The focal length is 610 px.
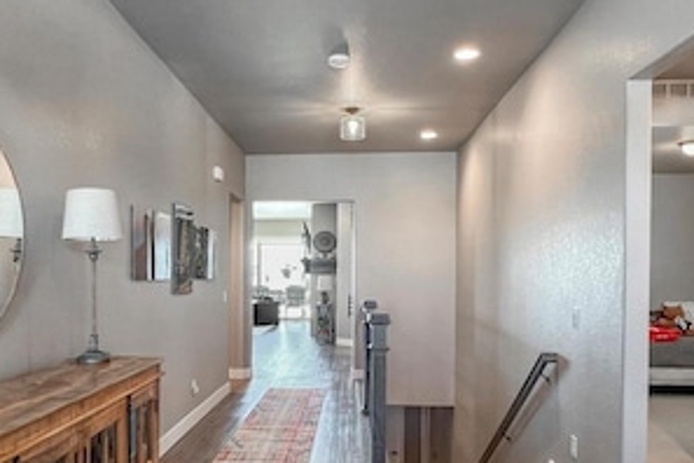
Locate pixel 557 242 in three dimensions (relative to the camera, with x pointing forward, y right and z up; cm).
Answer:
(403, 131, -10)

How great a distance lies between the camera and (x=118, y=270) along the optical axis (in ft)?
11.7

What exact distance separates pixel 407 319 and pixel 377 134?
2368 millimetres

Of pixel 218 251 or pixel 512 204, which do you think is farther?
pixel 218 251

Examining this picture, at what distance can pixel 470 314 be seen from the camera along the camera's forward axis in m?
6.78

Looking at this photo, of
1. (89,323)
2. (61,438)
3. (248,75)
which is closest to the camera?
(61,438)

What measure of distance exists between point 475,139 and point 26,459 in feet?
19.2

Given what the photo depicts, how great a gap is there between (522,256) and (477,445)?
2.45 metres

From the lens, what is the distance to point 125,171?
3.79 m

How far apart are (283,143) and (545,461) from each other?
15.2ft

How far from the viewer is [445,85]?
521cm

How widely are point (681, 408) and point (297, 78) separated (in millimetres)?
5093

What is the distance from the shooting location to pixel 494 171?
5.81 metres

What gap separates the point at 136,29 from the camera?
3.99 m

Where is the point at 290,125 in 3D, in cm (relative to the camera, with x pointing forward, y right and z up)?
(646, -61, 105)

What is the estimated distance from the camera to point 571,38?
3.98 meters

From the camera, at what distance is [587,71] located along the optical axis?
3691 mm

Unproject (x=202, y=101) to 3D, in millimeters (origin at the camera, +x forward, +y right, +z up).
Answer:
(5618, -1328, 1133)

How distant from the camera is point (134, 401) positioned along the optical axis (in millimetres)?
2425

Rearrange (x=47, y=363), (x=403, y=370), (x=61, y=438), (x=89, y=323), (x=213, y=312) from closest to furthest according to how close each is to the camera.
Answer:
(x=61, y=438) < (x=47, y=363) < (x=89, y=323) < (x=213, y=312) < (x=403, y=370)

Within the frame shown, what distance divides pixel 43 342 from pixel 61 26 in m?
1.51

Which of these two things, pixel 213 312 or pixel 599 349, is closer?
pixel 599 349
